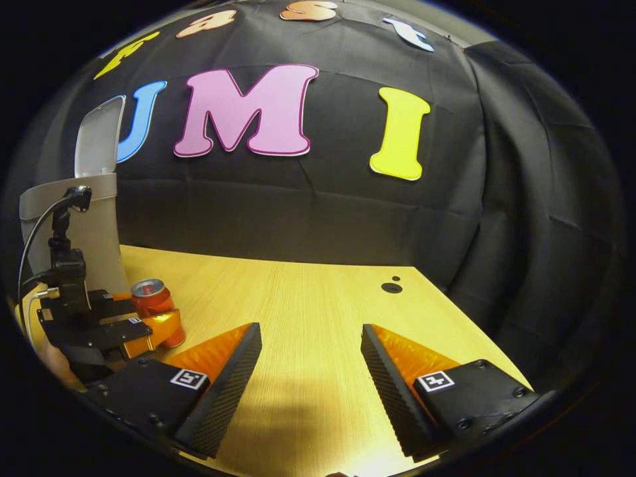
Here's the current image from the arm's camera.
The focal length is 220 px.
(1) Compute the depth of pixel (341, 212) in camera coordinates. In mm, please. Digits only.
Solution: 650
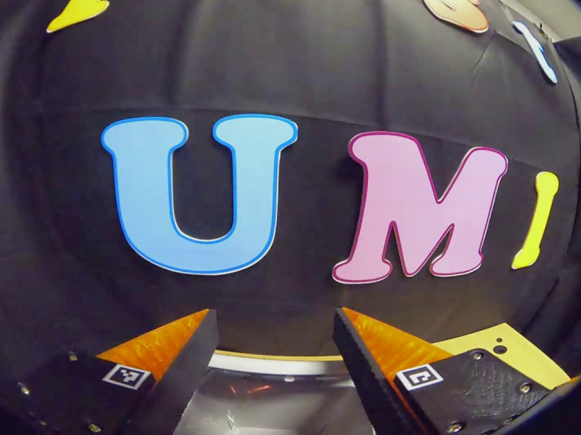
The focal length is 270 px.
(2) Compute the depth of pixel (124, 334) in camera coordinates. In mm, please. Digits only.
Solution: 516
